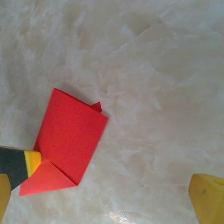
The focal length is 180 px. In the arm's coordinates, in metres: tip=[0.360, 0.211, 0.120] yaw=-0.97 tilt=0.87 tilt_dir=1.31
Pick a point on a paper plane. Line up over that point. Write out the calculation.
Paper plane: pixel (71, 135)
Where the gripper would land: (166, 164)
Gap right in the picture: about -0.120 m
Gap up in the picture: about 0.032 m
Picture right, in the arm's axes = (cos(yaw), sin(yaw)) = (cos(-0.97), sin(-0.97)) = (0.565, -0.825)
Picture up, in the arm's axes = (-sin(yaw), cos(yaw)) = (0.825, 0.565)
Move = gap right * picture right + gap up * picture up = -0.120 * (0.565, -0.825) + 0.032 * (0.825, 0.565) = (-0.041, 0.117) m
New position = tip + move = (0.360, 0.211) + (-0.041, 0.117) = (0.319, 0.328) m
Length of the move = sqrt((-0.041)^2 + 0.117^2) = 0.124 m
Already lined up (within 0.02 m)? 0.124 >= 0.02, so no
